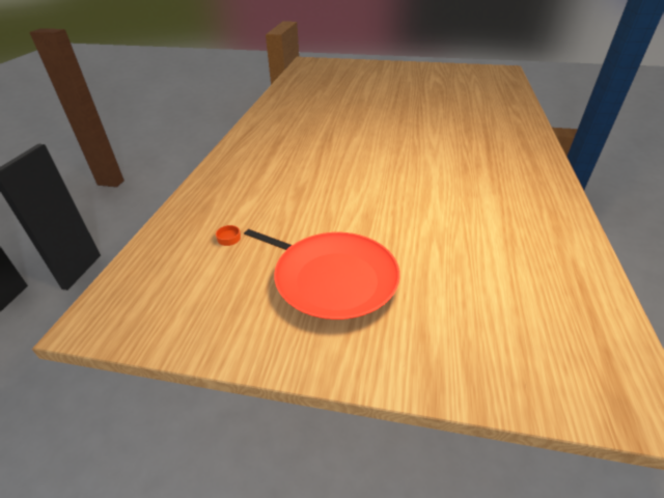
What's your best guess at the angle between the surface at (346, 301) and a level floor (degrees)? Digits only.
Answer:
0
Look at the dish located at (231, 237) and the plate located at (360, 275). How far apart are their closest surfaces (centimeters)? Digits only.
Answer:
12.6
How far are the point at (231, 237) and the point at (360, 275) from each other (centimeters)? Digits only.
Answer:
29.6
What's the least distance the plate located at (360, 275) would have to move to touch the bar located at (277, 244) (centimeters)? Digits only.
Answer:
1.9
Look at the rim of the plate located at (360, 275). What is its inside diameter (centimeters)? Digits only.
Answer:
22.3
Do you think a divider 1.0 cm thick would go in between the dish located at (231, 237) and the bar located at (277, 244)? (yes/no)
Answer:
no
